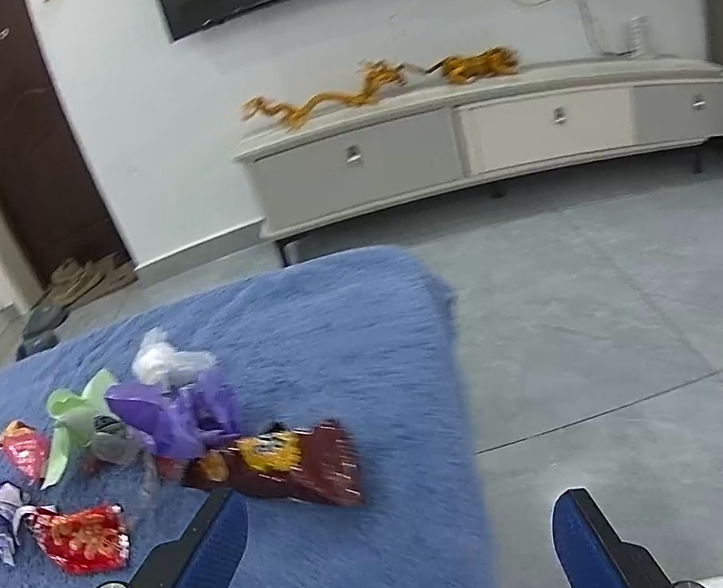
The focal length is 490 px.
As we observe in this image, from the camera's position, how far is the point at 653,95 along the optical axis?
1.313 meters

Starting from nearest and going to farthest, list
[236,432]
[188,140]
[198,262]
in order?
[236,432] < [188,140] < [198,262]

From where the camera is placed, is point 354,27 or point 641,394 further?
point 354,27

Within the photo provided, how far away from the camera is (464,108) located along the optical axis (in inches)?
52.66

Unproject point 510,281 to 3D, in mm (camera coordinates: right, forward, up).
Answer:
(366, 1174, 37)

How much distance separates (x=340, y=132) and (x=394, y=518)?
4.160ft

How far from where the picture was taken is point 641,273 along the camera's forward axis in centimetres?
106.6

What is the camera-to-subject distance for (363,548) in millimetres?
199

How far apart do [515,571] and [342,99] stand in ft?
4.470

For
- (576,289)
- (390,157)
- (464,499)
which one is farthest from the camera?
(390,157)

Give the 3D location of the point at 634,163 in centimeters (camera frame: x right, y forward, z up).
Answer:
(101.7, 161.4, 53.2)

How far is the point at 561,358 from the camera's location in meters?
0.907

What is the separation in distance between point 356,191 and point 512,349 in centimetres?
70.9

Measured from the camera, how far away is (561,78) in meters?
1.301

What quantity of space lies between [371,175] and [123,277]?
1.246 metres

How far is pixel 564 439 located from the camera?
0.745 metres

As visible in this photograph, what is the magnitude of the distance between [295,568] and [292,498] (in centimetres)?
3.5

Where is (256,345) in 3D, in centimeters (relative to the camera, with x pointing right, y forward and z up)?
(-7.9, 36.1, -3.7)

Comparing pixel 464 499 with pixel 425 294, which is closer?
pixel 464 499

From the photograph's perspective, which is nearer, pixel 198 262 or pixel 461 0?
pixel 461 0

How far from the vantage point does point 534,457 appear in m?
0.735

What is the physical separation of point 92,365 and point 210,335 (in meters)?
0.145

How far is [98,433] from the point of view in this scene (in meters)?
0.281
